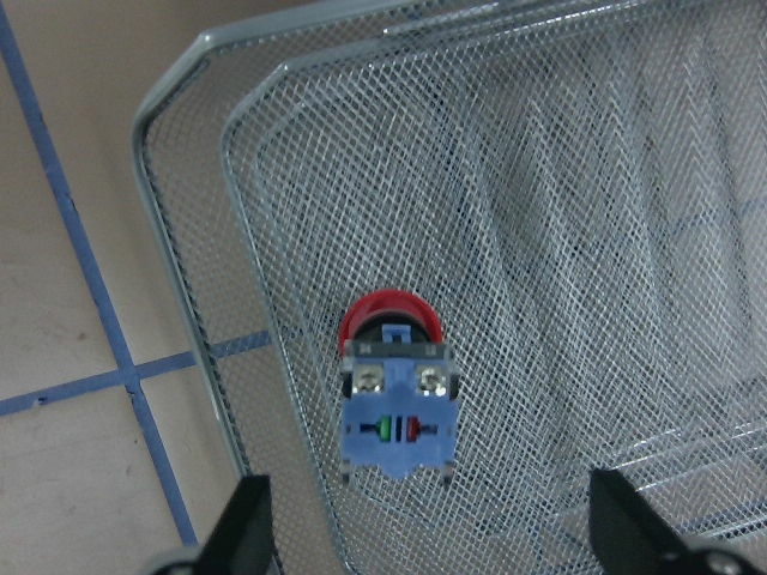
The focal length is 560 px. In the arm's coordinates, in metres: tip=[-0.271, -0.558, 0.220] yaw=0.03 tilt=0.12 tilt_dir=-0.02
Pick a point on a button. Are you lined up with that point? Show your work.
Button: pixel (396, 401)
Spot straight below the gripper: (399, 419)
Gap right in the picture: about -0.001 m
Gap up in the picture: about 0.007 m
Picture right, in the arm's axes = (cos(yaw), sin(yaw)) = (cos(0.03), sin(0.03)) = (1.000, 0.030)
Picture up, in the arm's axes = (-sin(yaw), cos(yaw)) = (-0.030, 1.000)
Move = gap right * picture right + gap up * picture up = -0.001 * (1.000, 0.030) + 0.007 * (-0.030, 1.000) = (-0.001, 0.007) m
Goal = tip + move = (-0.271, -0.558) + (-0.001, 0.007) = (-0.272, -0.551) m
Length of the move = sqrt((-0.001)^2 + 0.007^2) = 0.007 m
Lined up (within 0.02 m)? 0.007 < 0.02, so yes
